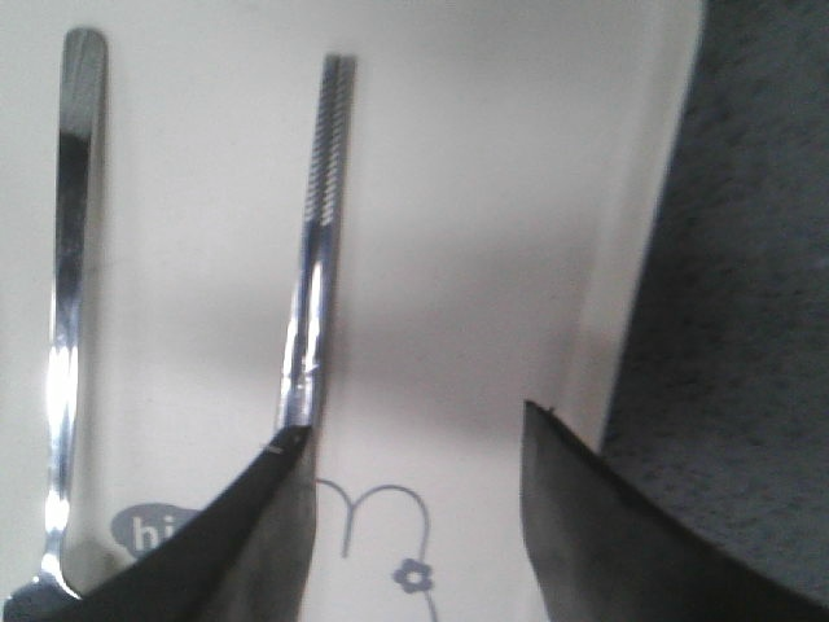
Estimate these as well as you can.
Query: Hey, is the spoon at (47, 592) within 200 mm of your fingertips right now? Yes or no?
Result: Yes.
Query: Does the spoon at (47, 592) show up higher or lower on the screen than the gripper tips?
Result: Lower.
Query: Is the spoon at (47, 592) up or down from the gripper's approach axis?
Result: Down.
